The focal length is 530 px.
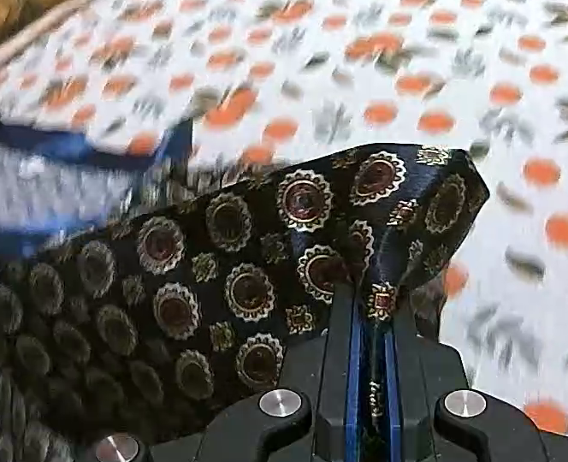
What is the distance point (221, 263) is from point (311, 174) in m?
0.033

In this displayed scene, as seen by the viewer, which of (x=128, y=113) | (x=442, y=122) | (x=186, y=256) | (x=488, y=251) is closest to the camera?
(x=186, y=256)

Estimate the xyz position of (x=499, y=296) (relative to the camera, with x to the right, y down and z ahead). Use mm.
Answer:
(88, 29, 208)

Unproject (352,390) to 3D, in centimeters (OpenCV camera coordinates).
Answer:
(1.1, 2.6, 8.5)

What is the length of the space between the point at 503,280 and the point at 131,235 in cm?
15.1

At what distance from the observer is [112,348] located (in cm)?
15.5

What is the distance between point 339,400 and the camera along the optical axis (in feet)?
0.269

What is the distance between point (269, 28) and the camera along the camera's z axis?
0.389 metres

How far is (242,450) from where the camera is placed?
72mm

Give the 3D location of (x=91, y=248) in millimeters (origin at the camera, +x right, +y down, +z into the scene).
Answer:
(-57, 6, 152)

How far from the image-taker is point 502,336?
0.645 feet

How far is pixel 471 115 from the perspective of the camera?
28.2 centimetres

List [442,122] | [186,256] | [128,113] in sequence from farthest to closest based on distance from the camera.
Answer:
[128,113] → [442,122] → [186,256]

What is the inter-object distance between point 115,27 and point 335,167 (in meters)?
0.407

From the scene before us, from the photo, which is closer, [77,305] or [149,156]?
[77,305]

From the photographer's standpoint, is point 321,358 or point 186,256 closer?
point 321,358

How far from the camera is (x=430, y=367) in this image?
0.090 meters

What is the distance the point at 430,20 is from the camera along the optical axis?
0.358 metres

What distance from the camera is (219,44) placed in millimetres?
390

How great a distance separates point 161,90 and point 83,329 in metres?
0.242

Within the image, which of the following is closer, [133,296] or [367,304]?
[367,304]

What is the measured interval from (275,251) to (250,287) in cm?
1.1

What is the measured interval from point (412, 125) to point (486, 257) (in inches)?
3.80
